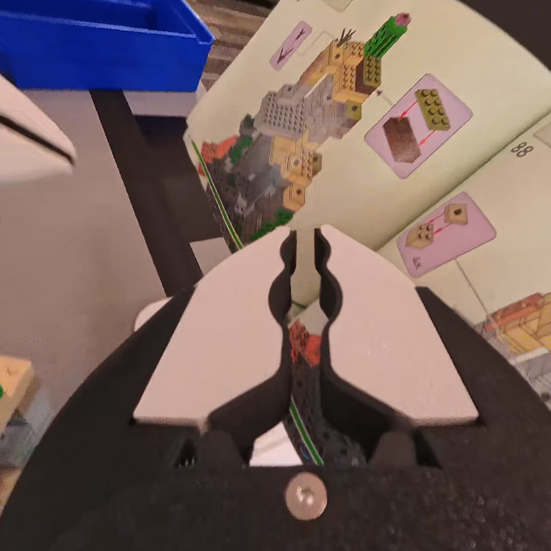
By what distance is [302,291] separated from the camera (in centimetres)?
21.2

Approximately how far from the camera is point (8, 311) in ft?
1.119

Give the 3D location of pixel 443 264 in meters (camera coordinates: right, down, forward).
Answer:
(0.072, -0.005, 0.140)

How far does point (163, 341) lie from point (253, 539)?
0.045 m

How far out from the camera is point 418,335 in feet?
0.258

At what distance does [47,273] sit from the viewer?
370 millimetres

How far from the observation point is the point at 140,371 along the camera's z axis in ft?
0.251

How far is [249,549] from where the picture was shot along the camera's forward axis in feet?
0.156

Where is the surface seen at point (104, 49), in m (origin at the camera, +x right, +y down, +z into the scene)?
(-0.237, -0.321, 0.489)

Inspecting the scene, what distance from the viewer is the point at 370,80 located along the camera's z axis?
0.609 ft

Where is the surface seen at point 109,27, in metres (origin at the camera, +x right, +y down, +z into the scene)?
(-0.219, -0.335, 0.465)

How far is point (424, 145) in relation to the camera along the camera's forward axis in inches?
6.48

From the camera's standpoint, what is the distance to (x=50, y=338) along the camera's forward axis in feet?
1.113

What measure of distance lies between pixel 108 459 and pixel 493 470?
0.207ft

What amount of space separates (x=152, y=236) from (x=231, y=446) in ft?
1.328
